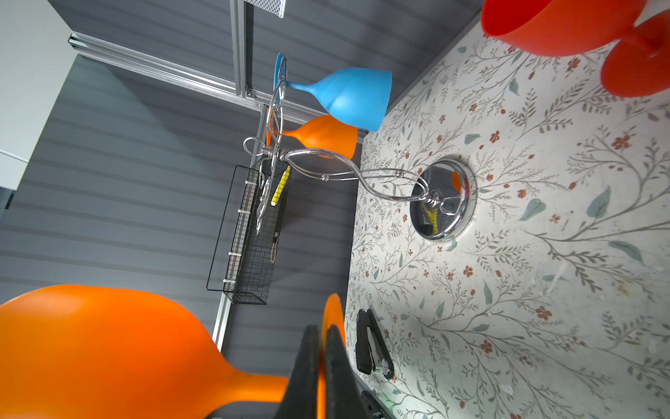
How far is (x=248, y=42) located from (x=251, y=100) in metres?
0.201

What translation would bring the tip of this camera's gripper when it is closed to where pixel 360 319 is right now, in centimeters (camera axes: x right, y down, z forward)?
(9.5, 21.7, 48.9)

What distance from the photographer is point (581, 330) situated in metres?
0.235

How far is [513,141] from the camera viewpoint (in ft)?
1.104

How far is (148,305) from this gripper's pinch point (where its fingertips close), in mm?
86

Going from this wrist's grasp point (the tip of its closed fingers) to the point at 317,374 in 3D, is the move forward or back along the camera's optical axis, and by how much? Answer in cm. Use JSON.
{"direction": "back", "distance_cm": 2.7}

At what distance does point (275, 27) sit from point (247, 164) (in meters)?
0.382

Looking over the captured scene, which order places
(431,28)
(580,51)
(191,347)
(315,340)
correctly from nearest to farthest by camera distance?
(315,340) → (191,347) → (580,51) → (431,28)

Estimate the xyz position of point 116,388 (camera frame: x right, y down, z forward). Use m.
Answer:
(-0.082, 0.069, 0.093)

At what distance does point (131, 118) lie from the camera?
710mm

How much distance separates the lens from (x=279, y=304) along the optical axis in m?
0.749

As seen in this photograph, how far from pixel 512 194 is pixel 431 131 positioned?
9.28 inches

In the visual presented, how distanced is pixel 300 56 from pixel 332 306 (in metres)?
0.689

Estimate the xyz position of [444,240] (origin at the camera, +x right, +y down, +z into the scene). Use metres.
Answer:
(0.219, 0.061, 0.423)

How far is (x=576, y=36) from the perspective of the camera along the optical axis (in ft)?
0.592

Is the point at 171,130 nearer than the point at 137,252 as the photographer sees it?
No

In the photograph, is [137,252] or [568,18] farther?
[137,252]

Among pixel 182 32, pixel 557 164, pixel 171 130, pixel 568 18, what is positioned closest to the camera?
pixel 568 18

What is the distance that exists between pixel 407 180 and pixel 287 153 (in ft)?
1.075

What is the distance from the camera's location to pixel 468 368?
33.7 centimetres

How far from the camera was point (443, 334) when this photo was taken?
0.388 metres

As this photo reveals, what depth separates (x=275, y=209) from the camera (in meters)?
0.651

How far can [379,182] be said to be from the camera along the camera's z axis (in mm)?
705

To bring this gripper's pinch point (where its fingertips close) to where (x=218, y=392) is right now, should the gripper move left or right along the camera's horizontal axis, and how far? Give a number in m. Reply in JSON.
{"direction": "left", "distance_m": 0.046}

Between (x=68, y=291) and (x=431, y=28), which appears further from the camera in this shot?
(x=431, y=28)

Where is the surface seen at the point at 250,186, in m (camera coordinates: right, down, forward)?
(-0.235, -0.052, 0.758)

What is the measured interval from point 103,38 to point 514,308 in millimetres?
1122
